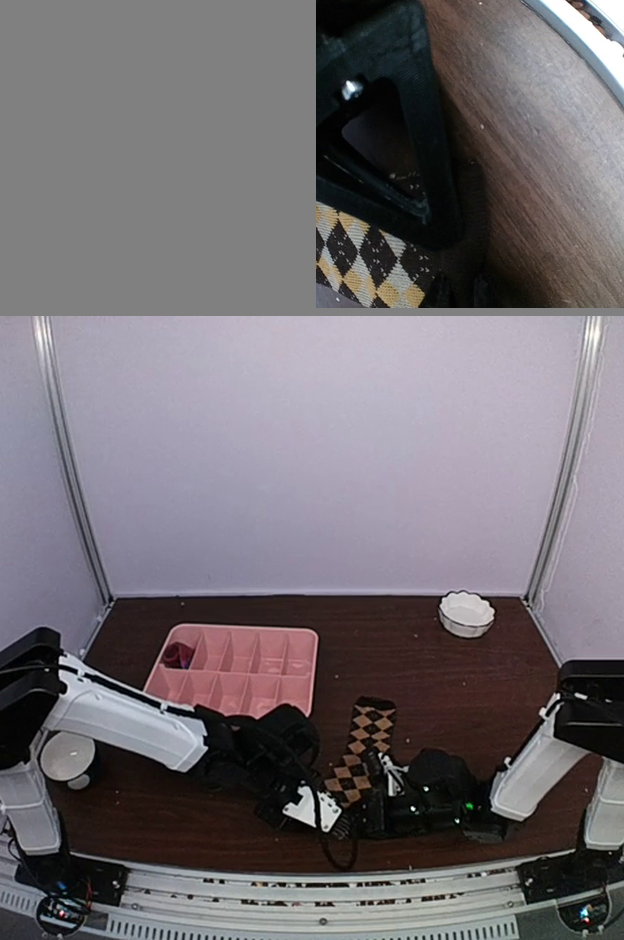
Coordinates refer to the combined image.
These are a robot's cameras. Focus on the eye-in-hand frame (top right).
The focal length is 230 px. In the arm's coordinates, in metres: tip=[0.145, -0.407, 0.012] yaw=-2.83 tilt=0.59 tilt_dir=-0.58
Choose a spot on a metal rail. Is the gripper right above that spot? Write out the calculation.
Metal rail: at (621, 65)
Where the gripper would land: (462, 282)
Offset right in the image: about 0.066 m
Offset up in the image: about 0.092 m
Image right, in the arm's axes = (cos(yaw), sin(yaw)) = (cos(-2.83), sin(-2.83)) = (-0.952, -0.307)
Image up, in the arm's axes = (-sin(yaw), cos(yaw)) = (0.307, -0.952)
Move = offset right * image right + offset up * image up = 0.066 * (-0.952, -0.307) + 0.092 * (0.307, -0.952) = (-0.035, -0.108) m
Target = tip + move = (0.145, -0.407) + (-0.035, -0.108) = (0.110, -0.515) m
Distance to move = sqrt((-0.035)^2 + (-0.108)^2) = 0.114 m
Lined up (within 0.02 m)? 0.114 >= 0.02, so no
